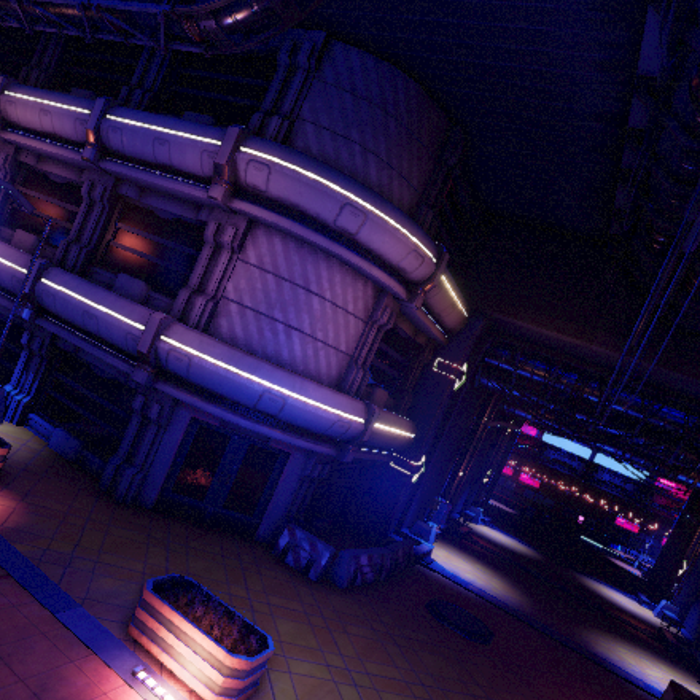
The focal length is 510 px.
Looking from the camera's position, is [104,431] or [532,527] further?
[532,527]

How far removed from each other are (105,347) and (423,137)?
32.2ft

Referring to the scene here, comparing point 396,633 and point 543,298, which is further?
point 543,298

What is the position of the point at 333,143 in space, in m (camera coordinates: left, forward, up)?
(0.40, 13.05, 4.86)

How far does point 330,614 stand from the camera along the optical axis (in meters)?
10.9

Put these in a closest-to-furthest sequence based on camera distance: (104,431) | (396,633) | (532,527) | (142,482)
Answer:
(396,633)
(142,482)
(104,431)
(532,527)

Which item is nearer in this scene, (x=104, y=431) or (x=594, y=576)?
(x=104, y=431)

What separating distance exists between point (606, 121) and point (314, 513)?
1313 cm

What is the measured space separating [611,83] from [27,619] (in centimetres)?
1419

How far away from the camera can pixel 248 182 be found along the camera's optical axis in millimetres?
12322

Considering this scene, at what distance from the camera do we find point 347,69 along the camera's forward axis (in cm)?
1318

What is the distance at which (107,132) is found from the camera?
1441cm

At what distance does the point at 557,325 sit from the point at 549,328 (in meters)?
0.26

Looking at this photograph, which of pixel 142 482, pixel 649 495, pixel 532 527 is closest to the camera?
pixel 142 482

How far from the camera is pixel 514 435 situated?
44.6 m

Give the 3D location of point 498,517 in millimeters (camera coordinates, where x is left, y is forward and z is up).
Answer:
(-12096, 39959, -13778)

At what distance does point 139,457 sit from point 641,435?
17.7 meters

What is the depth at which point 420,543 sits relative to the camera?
760 inches

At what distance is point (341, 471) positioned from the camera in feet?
55.4

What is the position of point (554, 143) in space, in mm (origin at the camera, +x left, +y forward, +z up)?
(-5214, 13784, 5130)

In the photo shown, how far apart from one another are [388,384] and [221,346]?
7.42 meters

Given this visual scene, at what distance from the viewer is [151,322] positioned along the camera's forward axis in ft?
39.7

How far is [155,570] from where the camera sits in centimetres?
970
